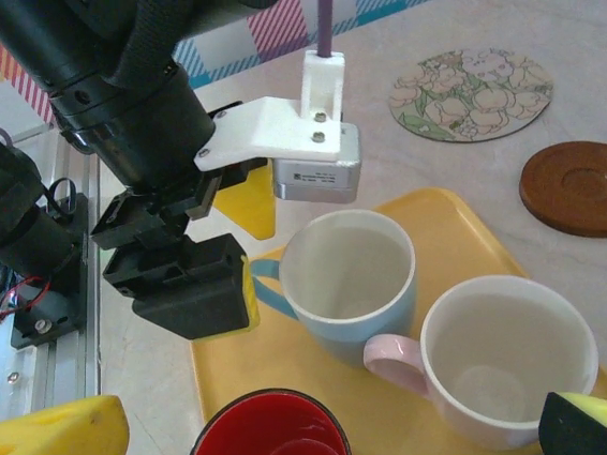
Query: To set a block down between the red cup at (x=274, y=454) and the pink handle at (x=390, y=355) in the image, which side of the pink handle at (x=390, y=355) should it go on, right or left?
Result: left
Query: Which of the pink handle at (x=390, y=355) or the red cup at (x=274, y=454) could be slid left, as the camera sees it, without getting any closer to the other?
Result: the red cup
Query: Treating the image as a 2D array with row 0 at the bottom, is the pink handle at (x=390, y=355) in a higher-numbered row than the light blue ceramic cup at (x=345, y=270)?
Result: no
